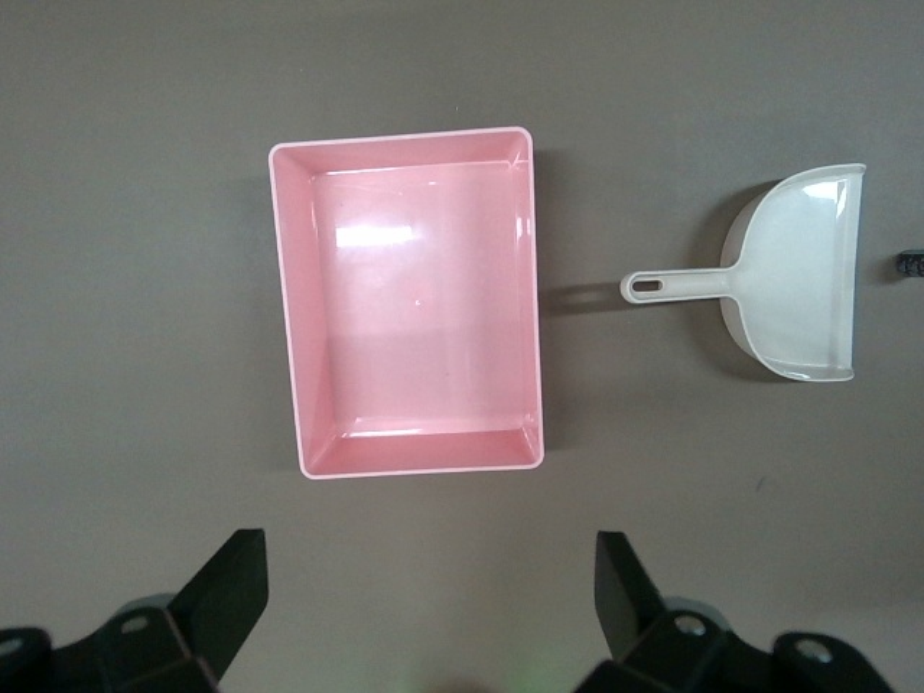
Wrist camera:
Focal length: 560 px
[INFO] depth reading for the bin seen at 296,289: 55.5 centimeters
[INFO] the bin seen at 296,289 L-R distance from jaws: left by 15.9 centimeters
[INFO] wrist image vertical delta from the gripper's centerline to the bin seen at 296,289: up by 9.0 centimeters
